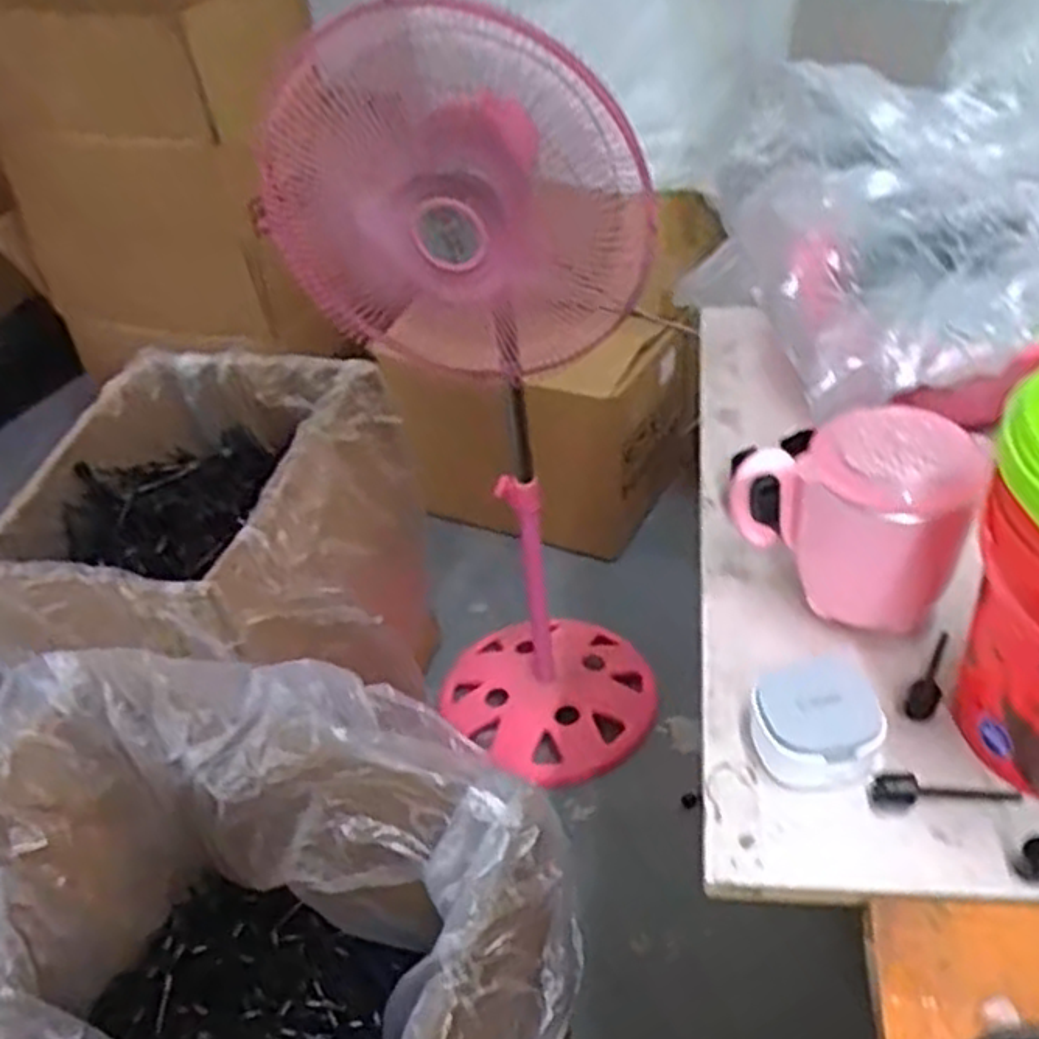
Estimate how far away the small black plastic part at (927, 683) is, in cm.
47.2
